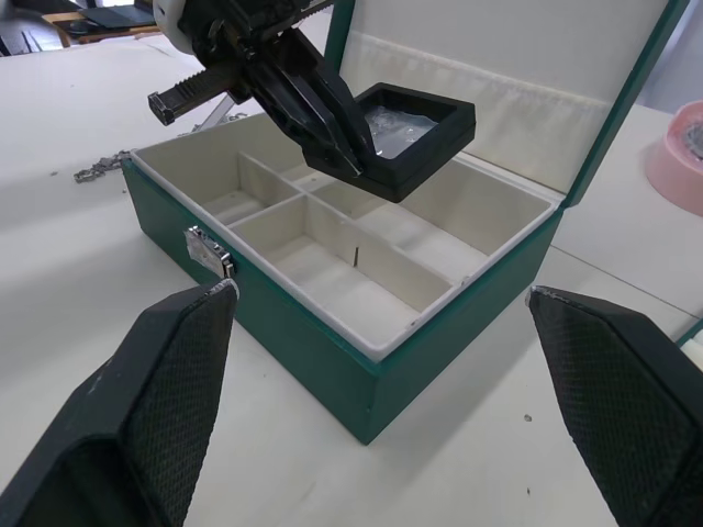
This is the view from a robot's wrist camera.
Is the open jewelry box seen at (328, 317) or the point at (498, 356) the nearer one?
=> open jewelry box seen at (328, 317)
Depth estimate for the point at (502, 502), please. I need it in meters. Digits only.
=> 0.18
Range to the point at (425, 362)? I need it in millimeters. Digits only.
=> 202
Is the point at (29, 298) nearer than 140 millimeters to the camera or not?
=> no
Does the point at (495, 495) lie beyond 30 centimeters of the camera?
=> no
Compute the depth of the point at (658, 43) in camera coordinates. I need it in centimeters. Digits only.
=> 22
